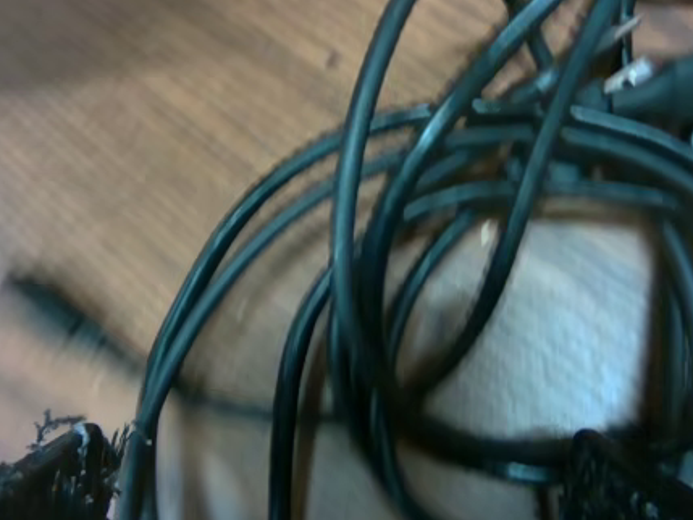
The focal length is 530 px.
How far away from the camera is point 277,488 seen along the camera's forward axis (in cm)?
11.6

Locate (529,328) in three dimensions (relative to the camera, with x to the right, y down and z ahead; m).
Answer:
(0.041, 0.015, 0.118)

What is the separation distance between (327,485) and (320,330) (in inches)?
1.37

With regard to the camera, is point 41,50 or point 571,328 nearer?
point 571,328

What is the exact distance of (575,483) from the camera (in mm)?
93

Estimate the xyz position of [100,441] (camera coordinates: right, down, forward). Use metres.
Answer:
(-0.042, 0.031, 0.089)

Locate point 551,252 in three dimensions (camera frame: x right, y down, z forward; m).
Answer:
(0.048, -0.002, 0.121)

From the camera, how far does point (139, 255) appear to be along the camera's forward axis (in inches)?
5.51

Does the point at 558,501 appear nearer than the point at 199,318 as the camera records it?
Yes

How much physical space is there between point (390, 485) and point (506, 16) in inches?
4.72

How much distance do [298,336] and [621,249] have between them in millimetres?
76

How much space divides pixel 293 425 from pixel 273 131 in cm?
7.6

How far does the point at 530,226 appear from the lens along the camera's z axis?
0.12 metres

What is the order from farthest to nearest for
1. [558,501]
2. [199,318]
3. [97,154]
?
1. [97,154]
2. [199,318]
3. [558,501]

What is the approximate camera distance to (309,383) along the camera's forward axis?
0.12 metres

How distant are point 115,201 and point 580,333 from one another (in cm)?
12.4

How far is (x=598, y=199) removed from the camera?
119mm

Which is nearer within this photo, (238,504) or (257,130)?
(238,504)

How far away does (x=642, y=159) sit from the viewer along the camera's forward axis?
0.366ft

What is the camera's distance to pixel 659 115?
0.381 feet

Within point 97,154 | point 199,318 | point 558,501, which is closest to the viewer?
point 558,501

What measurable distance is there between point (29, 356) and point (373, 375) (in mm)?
95

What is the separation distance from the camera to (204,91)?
5.88 inches
